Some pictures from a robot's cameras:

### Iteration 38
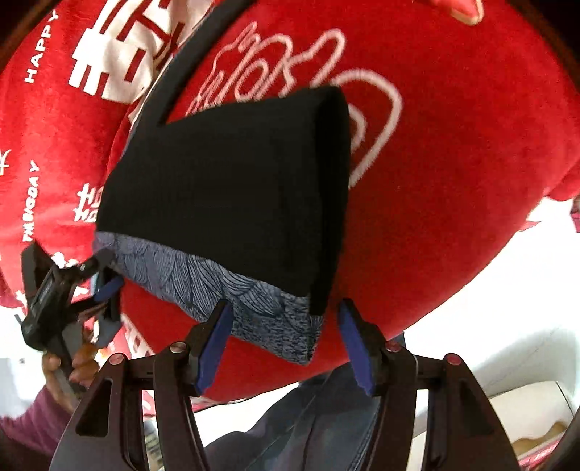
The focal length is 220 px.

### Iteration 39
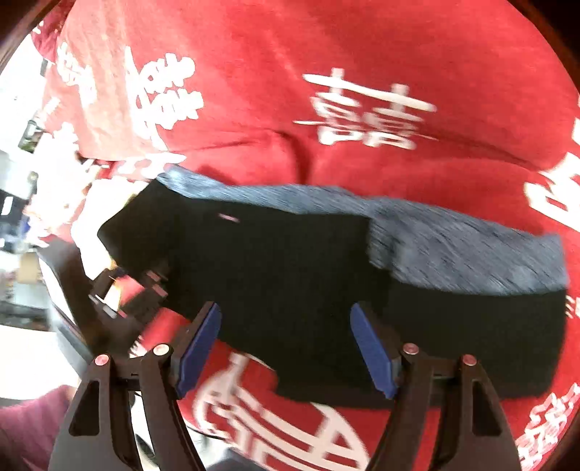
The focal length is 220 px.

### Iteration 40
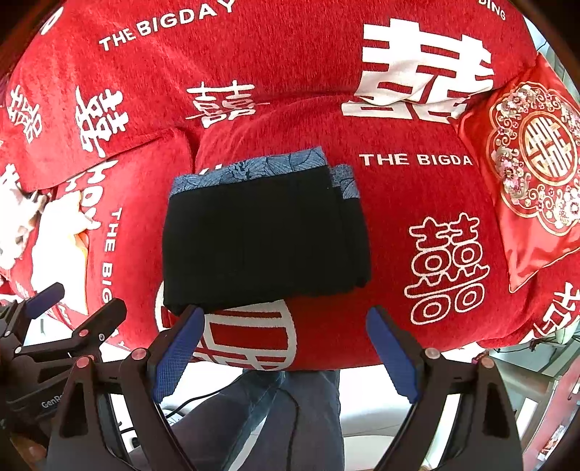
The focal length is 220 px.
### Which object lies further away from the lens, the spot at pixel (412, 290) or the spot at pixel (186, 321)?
the spot at pixel (412, 290)

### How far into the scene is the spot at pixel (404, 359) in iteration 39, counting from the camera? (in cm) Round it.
7 centimeters

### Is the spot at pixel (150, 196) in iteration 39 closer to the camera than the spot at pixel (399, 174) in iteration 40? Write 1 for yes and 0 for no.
1

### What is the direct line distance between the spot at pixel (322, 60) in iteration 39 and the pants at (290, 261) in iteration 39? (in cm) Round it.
23 centimeters

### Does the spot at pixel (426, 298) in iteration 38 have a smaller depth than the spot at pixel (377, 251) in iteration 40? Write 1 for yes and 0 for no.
1

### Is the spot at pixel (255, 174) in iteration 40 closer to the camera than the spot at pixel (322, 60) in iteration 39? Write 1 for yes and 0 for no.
0

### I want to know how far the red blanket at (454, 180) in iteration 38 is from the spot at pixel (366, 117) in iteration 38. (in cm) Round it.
5 centimeters

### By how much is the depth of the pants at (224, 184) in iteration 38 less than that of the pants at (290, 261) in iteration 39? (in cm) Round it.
11 centimeters

